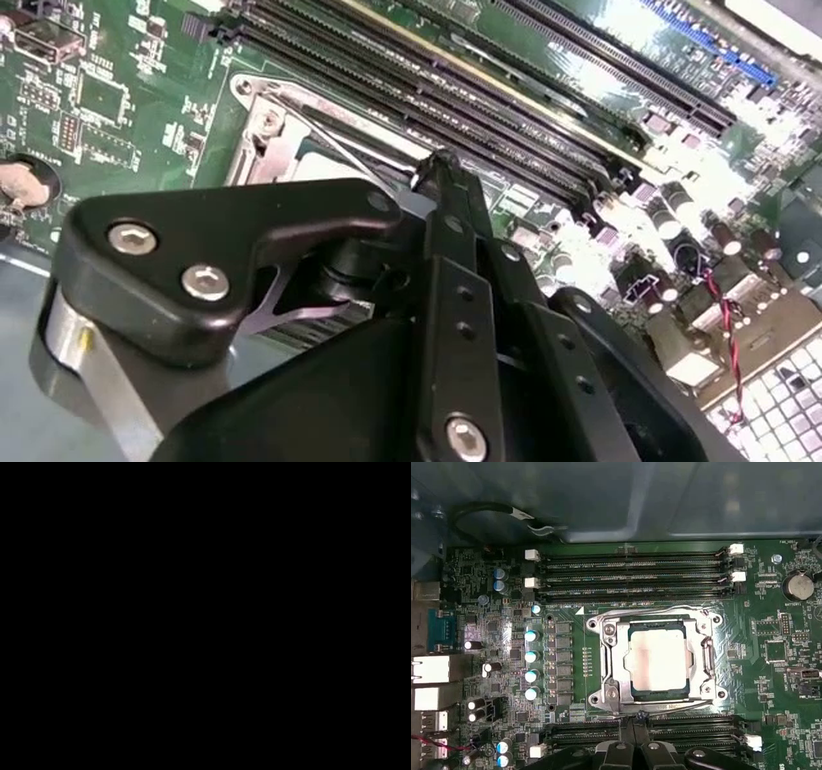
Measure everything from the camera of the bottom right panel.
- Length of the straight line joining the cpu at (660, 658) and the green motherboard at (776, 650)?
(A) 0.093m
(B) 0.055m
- (A) 0.093m
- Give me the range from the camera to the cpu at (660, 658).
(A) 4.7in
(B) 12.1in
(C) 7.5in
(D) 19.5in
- (C) 7.5in
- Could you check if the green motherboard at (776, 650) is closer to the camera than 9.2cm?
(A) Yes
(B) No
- (B) No
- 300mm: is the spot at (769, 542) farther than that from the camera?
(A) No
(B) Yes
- (A) No
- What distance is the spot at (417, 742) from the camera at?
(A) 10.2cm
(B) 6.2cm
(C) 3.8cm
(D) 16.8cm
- (D) 16.8cm
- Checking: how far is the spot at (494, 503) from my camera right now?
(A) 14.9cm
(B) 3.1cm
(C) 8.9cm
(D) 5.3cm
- (A) 14.9cm
